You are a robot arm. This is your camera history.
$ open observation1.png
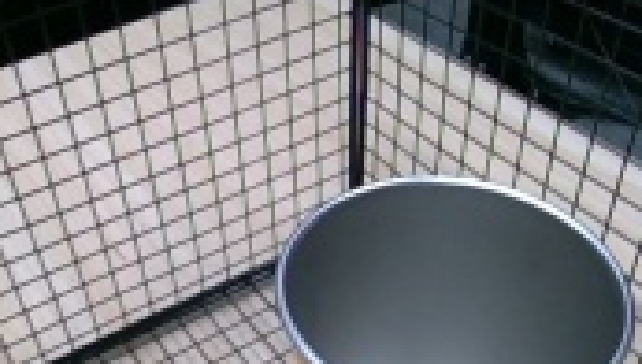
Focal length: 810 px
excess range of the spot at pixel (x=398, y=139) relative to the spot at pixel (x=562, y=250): 23.2 cm
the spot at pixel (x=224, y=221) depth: 39.9 cm
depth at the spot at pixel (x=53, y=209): 41.4 cm
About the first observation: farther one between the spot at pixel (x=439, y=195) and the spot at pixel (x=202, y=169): the spot at pixel (x=202, y=169)
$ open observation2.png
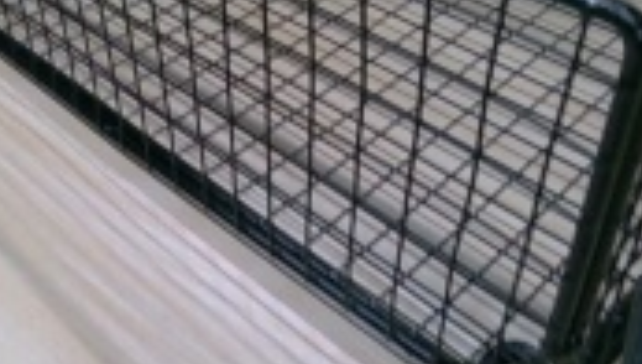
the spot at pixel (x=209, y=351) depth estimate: 19.6 cm
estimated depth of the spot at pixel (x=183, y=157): 24.5 cm
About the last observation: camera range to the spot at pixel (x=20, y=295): 20.9 cm
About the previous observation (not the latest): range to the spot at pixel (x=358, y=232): 23.6 cm
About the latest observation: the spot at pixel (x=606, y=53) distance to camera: 27.6 cm
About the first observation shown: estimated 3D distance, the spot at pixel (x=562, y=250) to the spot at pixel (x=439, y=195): 3.6 cm
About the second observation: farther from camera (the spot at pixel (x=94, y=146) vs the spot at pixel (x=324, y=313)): the spot at pixel (x=94, y=146)
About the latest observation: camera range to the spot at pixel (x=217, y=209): 22.5 cm
